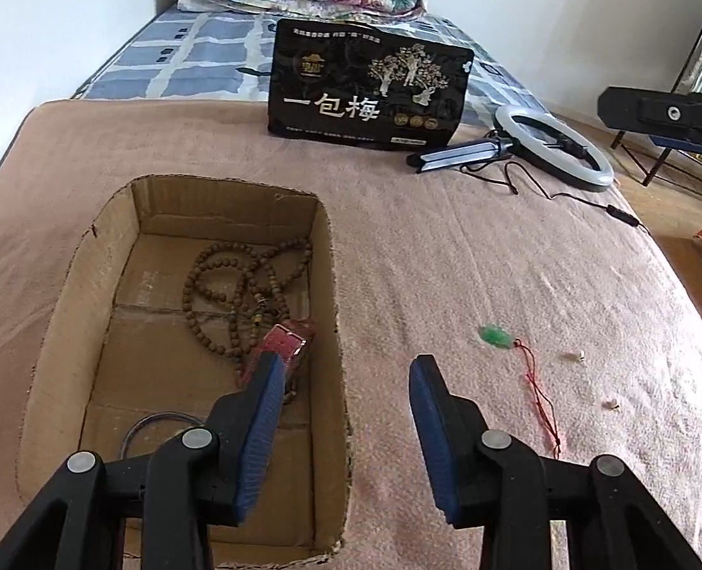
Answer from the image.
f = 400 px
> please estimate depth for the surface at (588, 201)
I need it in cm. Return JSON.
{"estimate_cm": 53.9}
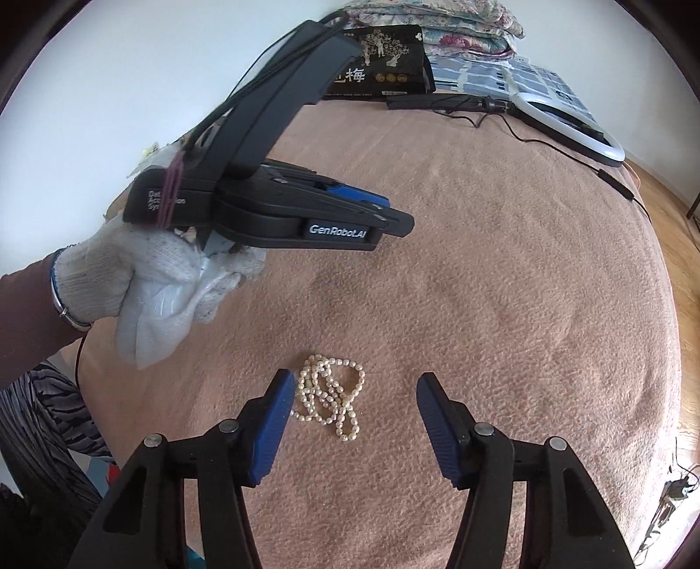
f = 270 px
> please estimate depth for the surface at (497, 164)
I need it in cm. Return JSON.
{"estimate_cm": 25.3}
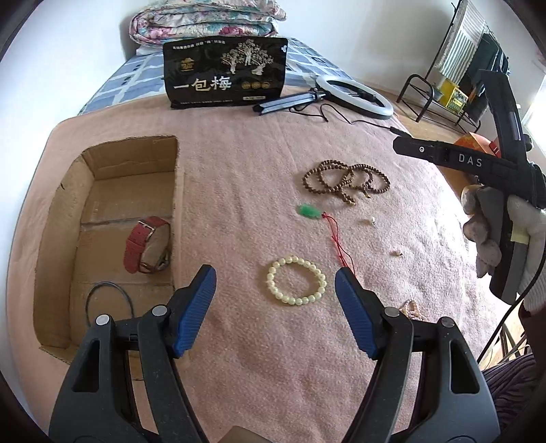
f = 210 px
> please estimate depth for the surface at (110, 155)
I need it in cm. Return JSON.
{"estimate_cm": 21.6}
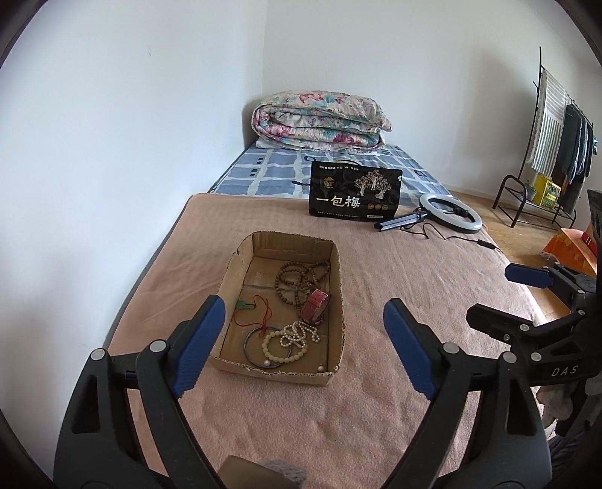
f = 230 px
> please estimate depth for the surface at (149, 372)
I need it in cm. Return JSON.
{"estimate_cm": 5.9}
